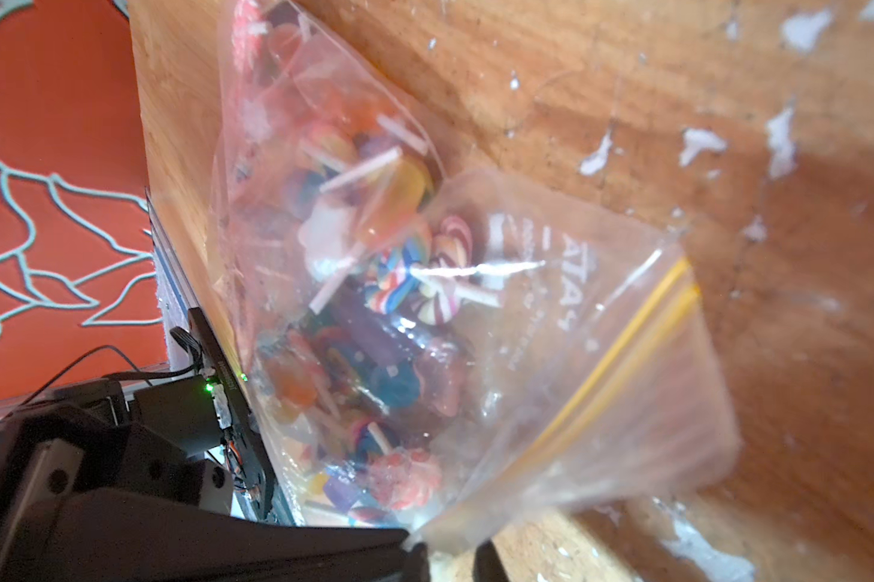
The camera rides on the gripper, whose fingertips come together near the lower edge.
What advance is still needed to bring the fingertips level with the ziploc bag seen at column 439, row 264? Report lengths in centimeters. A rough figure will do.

About 4 cm.

